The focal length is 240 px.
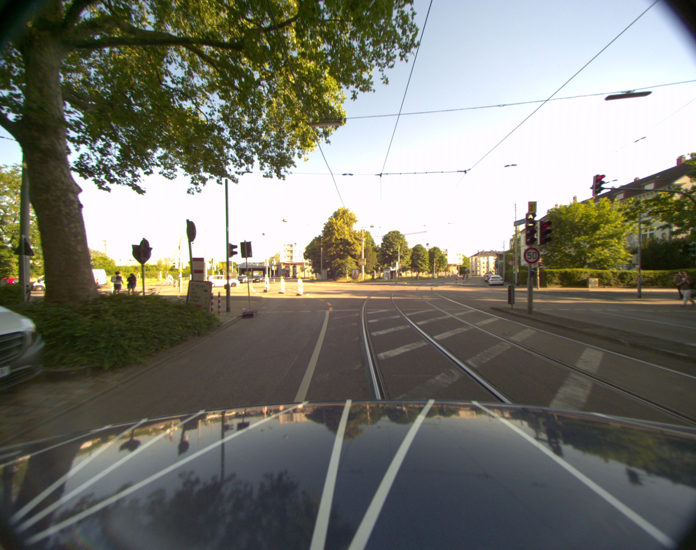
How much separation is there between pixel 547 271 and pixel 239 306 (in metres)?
30.6

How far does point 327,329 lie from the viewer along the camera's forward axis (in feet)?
24.3

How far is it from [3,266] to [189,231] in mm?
15322

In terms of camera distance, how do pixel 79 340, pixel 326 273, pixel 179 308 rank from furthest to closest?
pixel 326 273 > pixel 179 308 > pixel 79 340

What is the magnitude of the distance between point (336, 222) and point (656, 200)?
38969mm

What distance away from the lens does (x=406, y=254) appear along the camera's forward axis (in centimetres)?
6830

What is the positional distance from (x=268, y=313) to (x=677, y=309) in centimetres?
1856

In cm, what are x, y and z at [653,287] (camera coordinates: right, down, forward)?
(3064, 96, 2459)

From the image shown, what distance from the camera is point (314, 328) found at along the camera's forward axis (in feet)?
24.9

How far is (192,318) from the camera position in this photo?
647cm

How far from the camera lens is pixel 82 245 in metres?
5.70

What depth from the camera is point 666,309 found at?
36.0 feet

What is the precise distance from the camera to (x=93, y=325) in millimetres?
4789

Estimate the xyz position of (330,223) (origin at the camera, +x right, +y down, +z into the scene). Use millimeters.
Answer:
(-3751, -10888, 48901)

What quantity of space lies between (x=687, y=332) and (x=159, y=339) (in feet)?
43.7

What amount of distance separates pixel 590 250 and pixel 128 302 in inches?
1493

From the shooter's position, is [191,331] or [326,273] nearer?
[191,331]

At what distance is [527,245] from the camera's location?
64628 mm

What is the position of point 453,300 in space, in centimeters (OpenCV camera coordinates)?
(614, 133, 1436)

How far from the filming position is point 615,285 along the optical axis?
25.6 m

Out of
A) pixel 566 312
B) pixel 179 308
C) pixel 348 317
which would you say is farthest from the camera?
pixel 566 312

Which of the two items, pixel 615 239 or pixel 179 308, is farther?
pixel 615 239

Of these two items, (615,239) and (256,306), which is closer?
(256,306)
